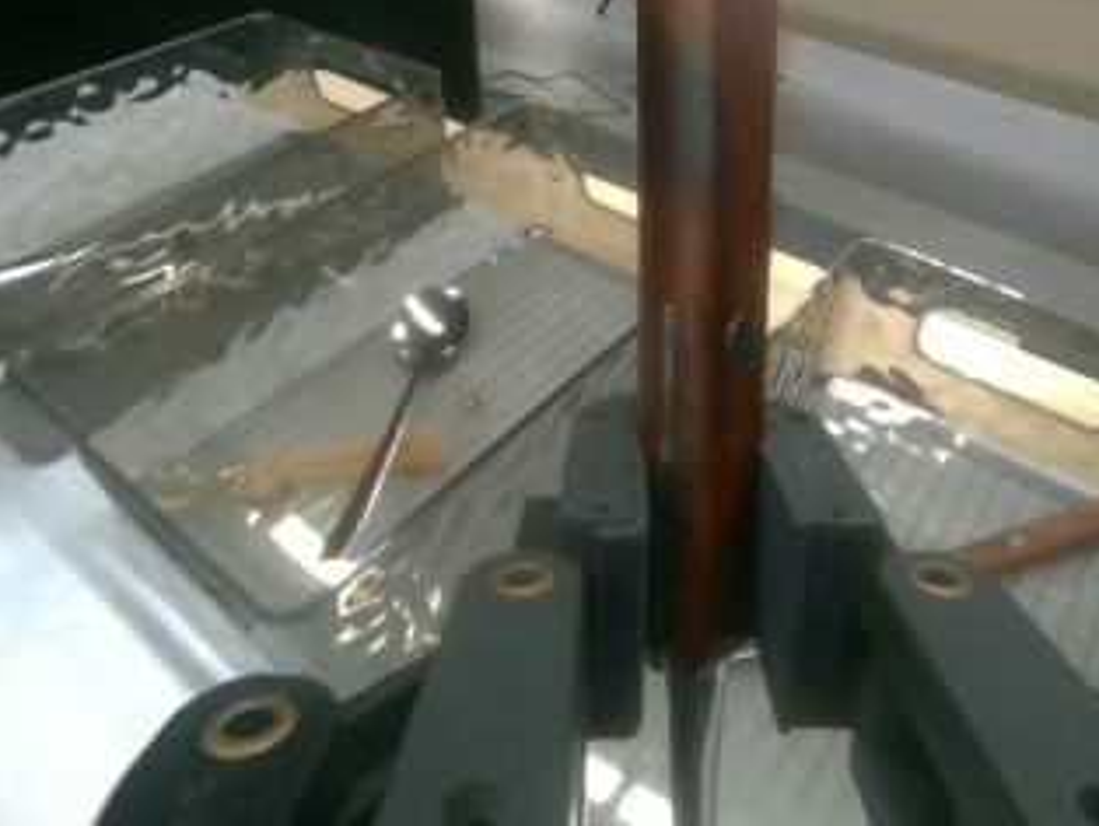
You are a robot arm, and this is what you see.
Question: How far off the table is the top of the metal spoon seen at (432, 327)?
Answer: 0.9 inches

